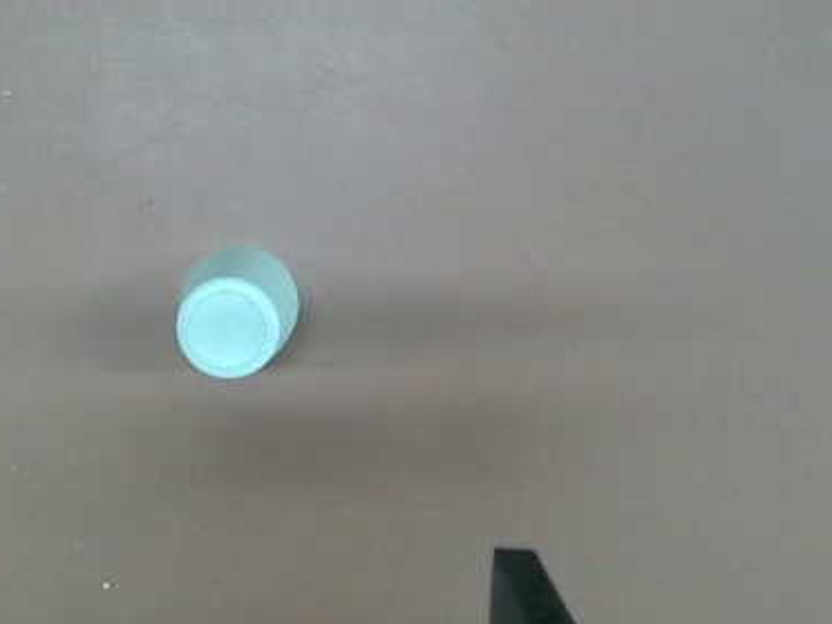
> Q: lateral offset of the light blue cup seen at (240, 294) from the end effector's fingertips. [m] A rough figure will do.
Left by 0.02 m.
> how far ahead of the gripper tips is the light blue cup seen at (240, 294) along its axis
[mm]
307 mm.
